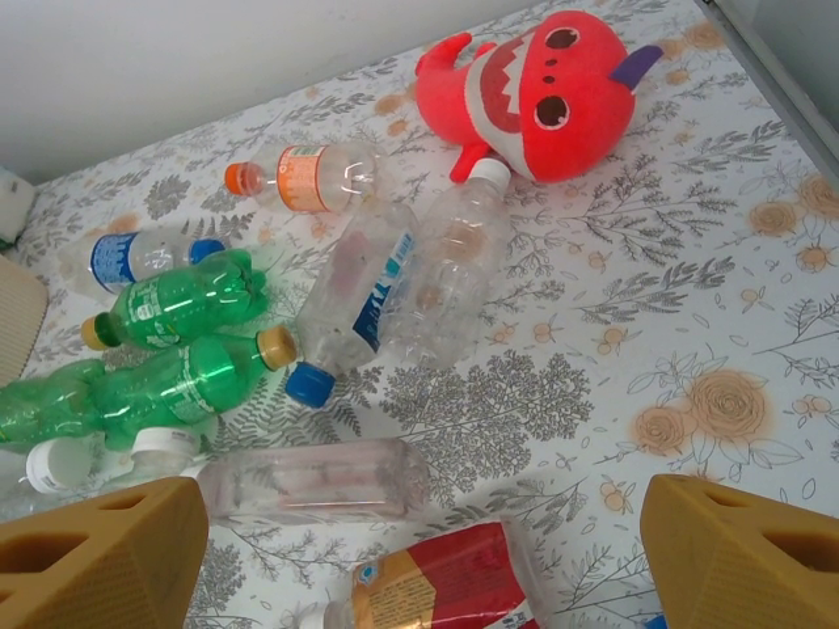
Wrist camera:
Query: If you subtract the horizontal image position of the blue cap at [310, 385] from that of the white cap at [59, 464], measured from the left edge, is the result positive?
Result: No
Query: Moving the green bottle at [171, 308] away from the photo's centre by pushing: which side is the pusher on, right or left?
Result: Right
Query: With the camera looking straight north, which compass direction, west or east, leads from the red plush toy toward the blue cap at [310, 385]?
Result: West
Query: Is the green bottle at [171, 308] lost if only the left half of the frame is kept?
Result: No
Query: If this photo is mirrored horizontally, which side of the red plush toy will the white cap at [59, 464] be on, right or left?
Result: Right
